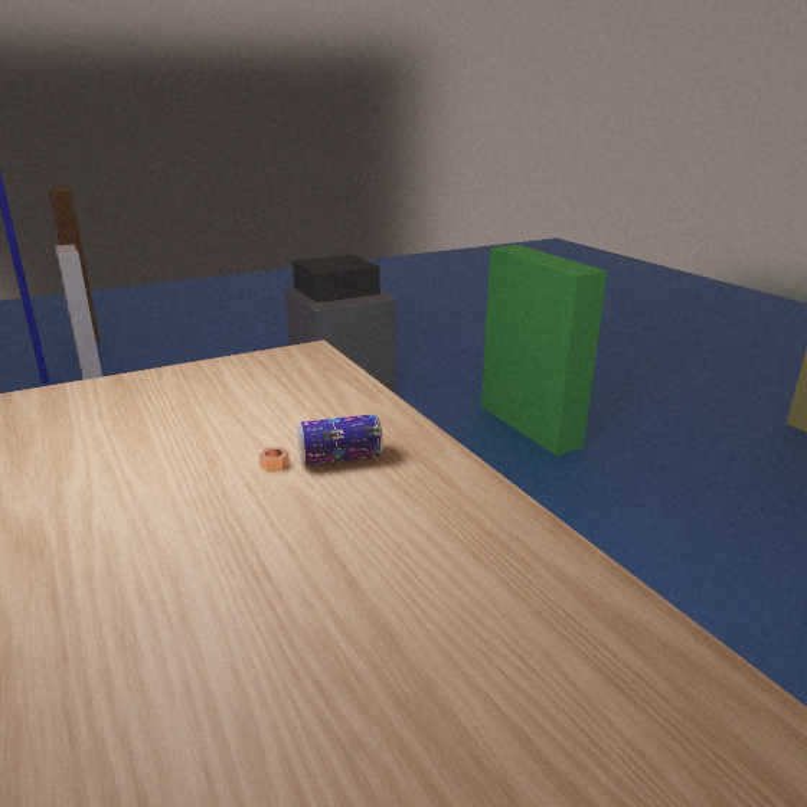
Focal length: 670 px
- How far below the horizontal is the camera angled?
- 25°.
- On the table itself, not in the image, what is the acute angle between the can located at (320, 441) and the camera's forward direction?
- 75°.
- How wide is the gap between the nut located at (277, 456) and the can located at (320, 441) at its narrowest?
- 16 mm.
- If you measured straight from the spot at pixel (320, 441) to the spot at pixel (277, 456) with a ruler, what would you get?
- 85 mm.
